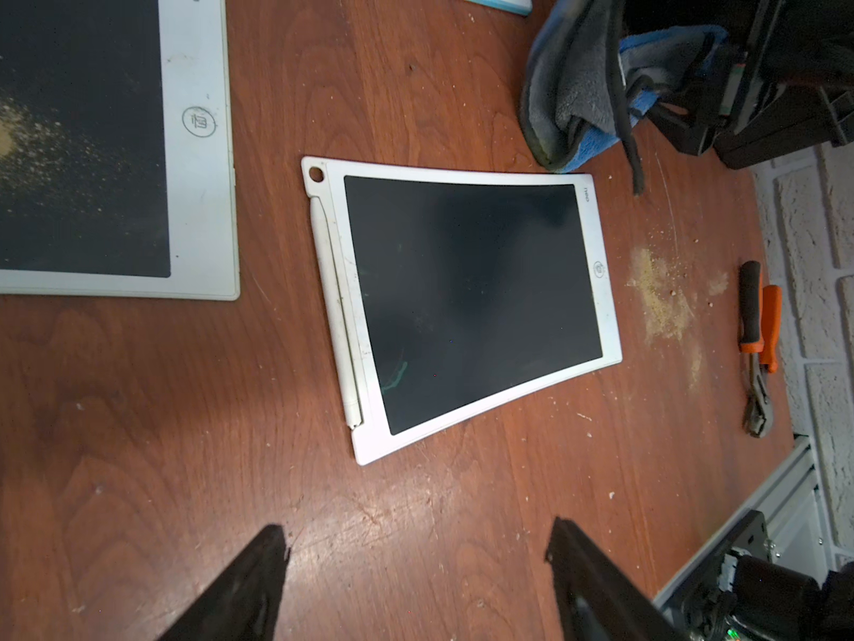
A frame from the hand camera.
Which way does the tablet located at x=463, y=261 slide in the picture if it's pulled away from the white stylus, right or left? Right
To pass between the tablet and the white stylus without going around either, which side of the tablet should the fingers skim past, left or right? Left
